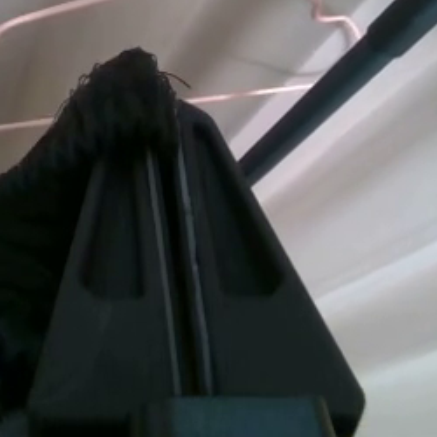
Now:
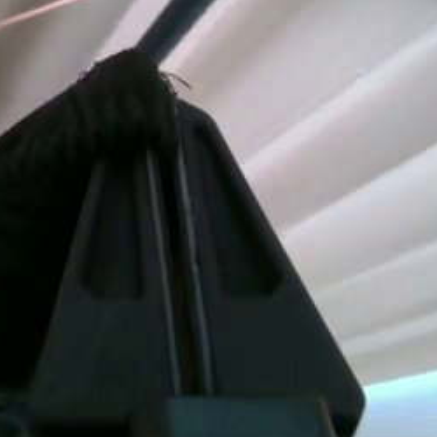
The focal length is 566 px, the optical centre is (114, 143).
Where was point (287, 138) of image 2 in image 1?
[419, 260]
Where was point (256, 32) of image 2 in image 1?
[392, 143]
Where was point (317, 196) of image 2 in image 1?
out of view
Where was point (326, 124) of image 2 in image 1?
out of view
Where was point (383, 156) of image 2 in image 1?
out of view
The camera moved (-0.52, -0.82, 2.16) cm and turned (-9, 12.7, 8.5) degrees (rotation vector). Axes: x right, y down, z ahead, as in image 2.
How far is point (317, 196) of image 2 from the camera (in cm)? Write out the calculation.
Same point in image 1: out of view, so can't triangulate
Depth ≈ 70.7 cm
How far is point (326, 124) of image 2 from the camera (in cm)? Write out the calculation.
Same point in image 1: out of view, so can't triangulate
Depth ≈ 60.5 cm
